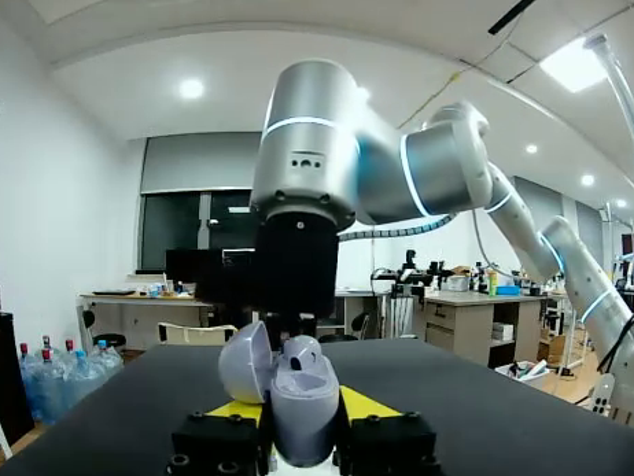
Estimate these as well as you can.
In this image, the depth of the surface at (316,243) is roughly 22.3 cm.
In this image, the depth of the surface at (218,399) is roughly 34.1 cm.
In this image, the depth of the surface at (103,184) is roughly 231.4 cm.
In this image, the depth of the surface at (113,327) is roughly 236.5 cm.
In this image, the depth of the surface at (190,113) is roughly 245.4 cm.
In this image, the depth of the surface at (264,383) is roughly 10.7 cm.
